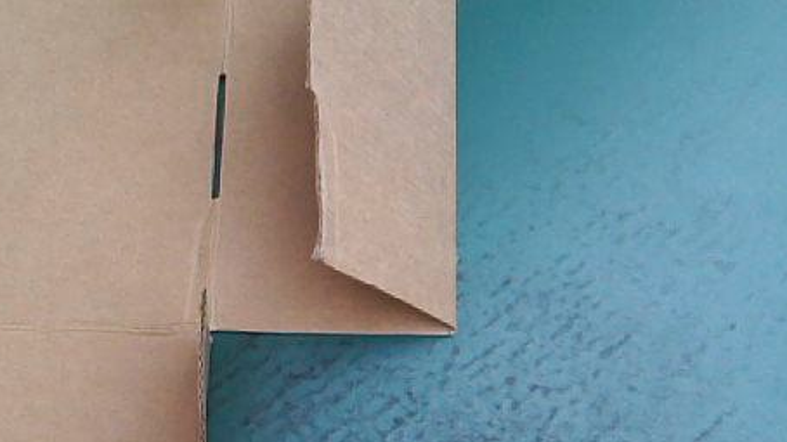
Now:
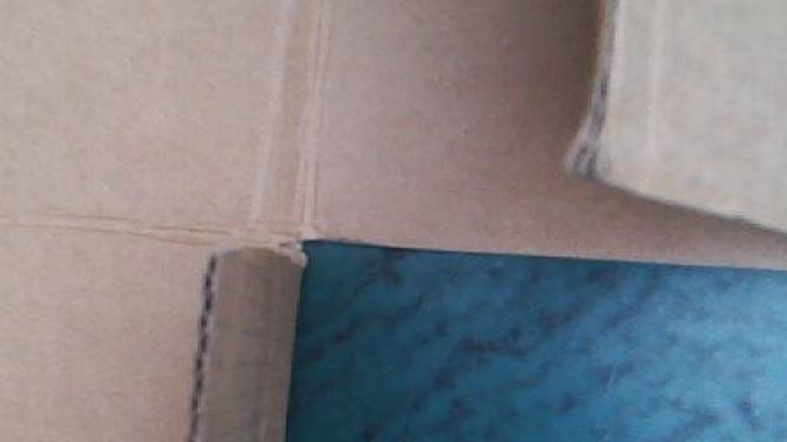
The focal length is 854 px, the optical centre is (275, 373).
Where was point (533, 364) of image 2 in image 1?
[320, 382]
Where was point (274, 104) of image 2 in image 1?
[193, 271]
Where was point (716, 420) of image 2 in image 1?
[398, 399]
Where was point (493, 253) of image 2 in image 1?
[299, 334]
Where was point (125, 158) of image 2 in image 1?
[117, 296]
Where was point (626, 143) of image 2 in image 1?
[330, 254]
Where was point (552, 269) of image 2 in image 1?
[325, 340]
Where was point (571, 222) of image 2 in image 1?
[331, 319]
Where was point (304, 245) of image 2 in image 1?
[211, 333]
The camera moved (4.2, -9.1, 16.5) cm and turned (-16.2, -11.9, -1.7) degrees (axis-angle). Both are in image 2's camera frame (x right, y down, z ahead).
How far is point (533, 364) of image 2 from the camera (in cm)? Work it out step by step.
In image 1: (320, 382)
Lens distortion: small
Corrected for the turn = (320, 382) rotated by (16.2, 11.9, 1.7) degrees = (513, 134)
Shift in y = 134 - 364 = -230 px
Pixels from centre = 134 - 373 = -239 px
Depth = (focal length × move down - pixels from centre × move ahead) / shift = (854 × (-9.1) - (-239) × 16.5) / (-230) = (-7771.4 - (-3943.5)) / (-230) = -3827.9 / (-230) = 16.6 cm
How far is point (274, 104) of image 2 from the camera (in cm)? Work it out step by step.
In image 1: (193, 271)
Lens distortion: small
Corrected for the turn = (193, 271) rotated by (16.2, 11.9, 1.7) degrees = (380, 9)
Shift in x = 380 - 274 = 106 px
Pixels from centre = 380 - 275 = 105 px
Depth = (focal length × move right - pixels from centre × move ahead) / shift = (854 × 4.2 - 105 × 16.5) / 106 = (3586.8 - 1732.5) / 106 = 1854.3 / 106 = 17.5 cm
